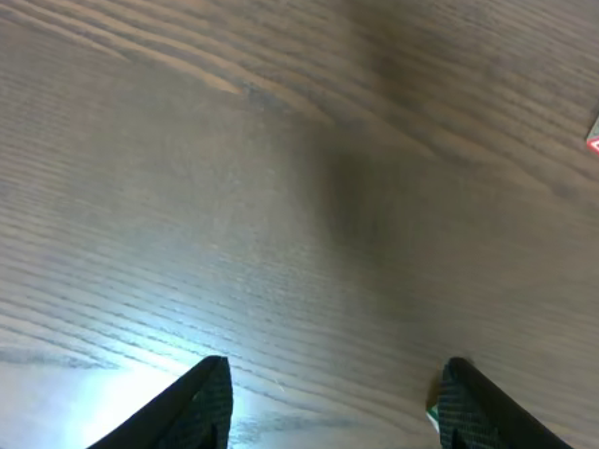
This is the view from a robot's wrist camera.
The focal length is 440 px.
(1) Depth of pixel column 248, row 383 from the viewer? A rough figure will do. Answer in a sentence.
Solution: Pixel column 248, row 383 lies at roughly 27 cm from the camera.
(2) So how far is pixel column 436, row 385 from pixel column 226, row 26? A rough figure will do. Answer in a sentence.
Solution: The 3D distance between pixel column 436, row 385 and pixel column 226, row 26 comes to 27 cm.
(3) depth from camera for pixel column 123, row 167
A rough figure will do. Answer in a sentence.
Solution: Pixel column 123, row 167 lies at roughly 27 cm from the camera.
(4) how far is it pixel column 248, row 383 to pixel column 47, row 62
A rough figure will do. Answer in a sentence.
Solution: Going straight from pixel column 248, row 383 to pixel column 47, row 62 covers 23 cm.
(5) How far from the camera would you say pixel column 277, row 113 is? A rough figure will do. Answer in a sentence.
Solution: Pixel column 277, row 113 sits 28 cm from the camera.
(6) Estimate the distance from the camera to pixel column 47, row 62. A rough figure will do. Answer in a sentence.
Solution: The depth at pixel column 47, row 62 is 27 cm.
